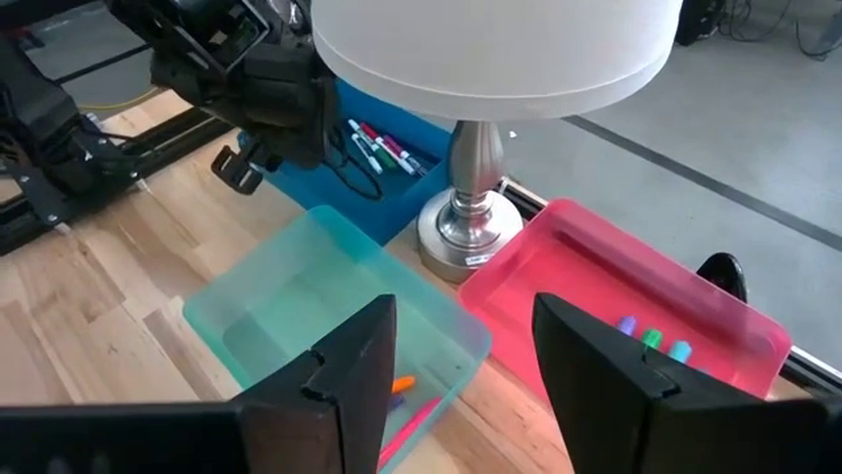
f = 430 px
**Question:** What distance lies between the pink bin at (574, 258) and the tips of the gripper?
**Answer:** 42.8 cm from the fingertips.

